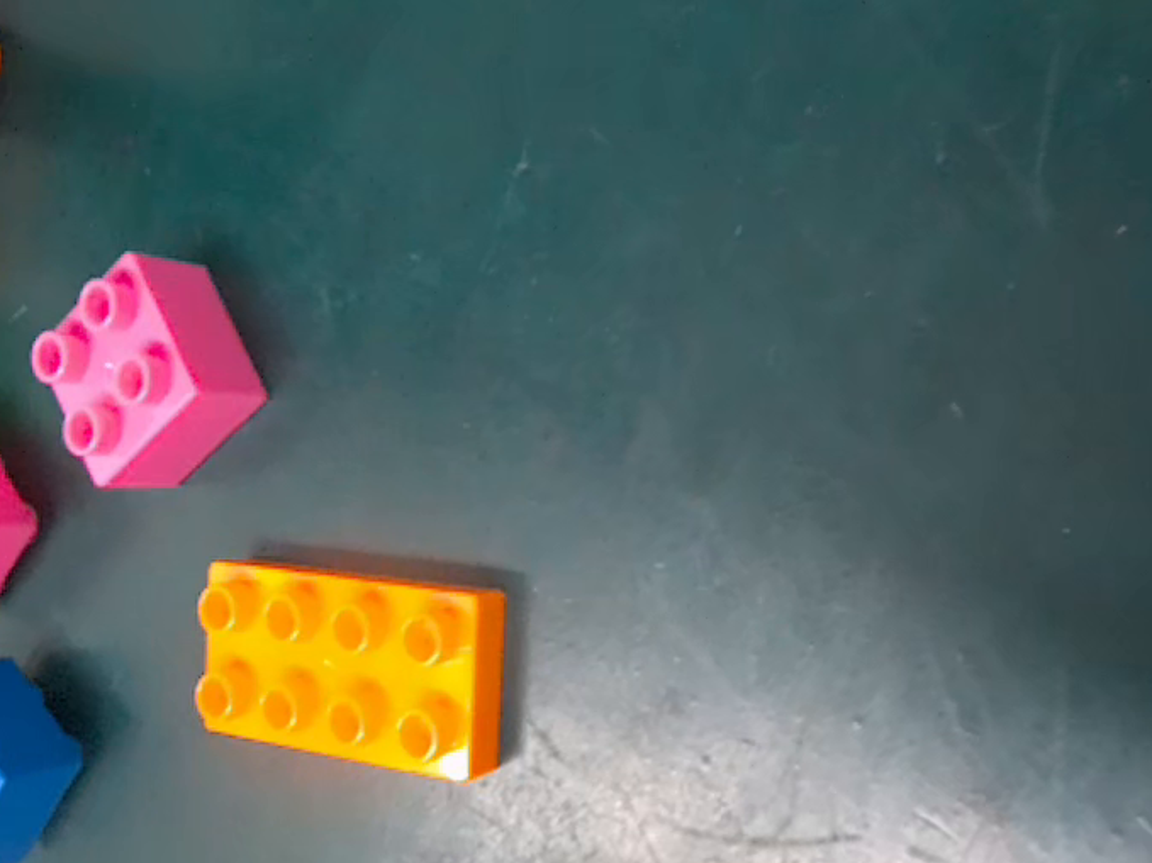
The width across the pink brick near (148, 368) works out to 0.04 m.
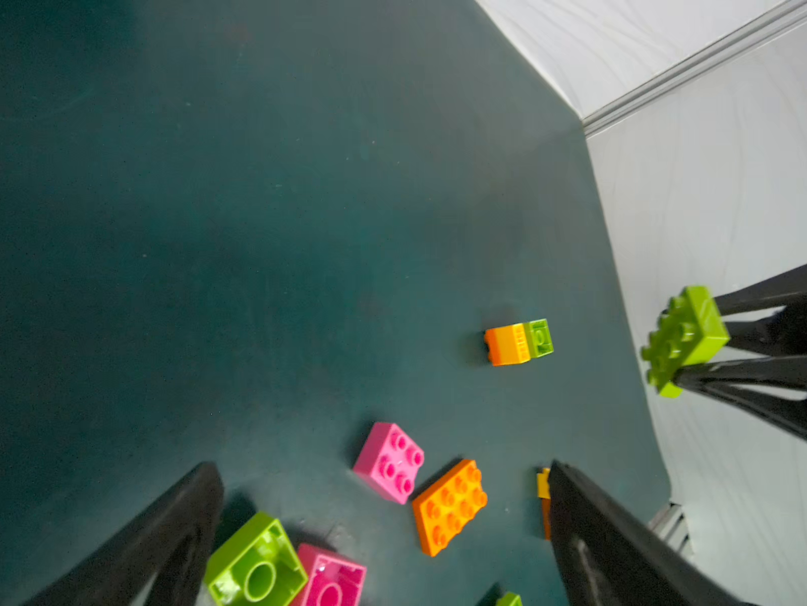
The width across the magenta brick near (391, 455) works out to 0.04 m.
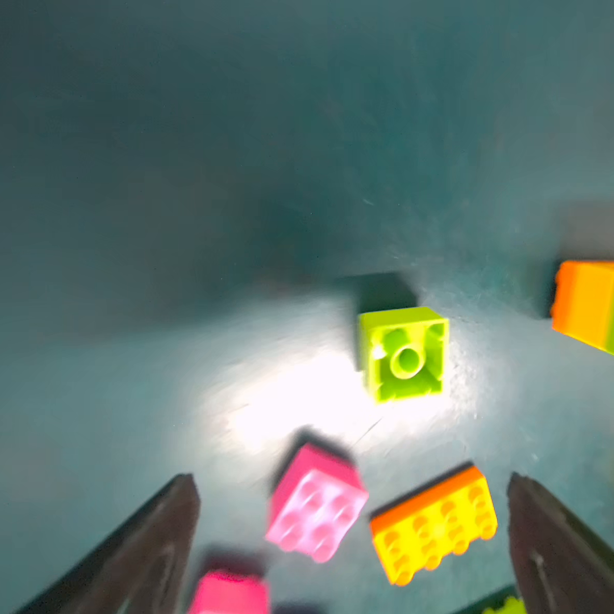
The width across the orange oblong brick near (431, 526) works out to 0.03 m.
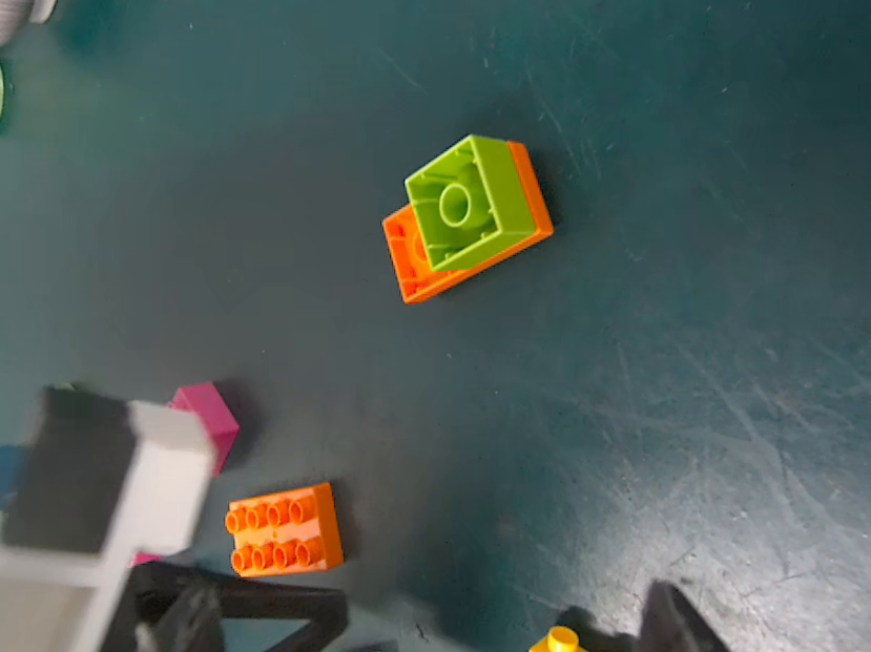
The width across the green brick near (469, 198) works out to 0.04 m.
